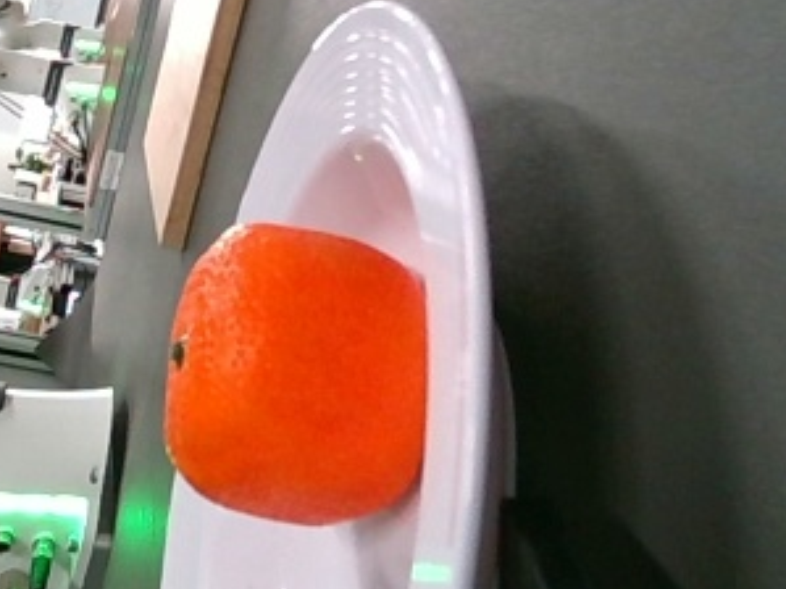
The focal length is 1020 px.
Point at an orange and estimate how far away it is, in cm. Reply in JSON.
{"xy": [295, 393], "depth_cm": 20.5}
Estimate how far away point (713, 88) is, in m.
0.164
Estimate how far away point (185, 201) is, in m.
0.653
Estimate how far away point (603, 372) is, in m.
0.177
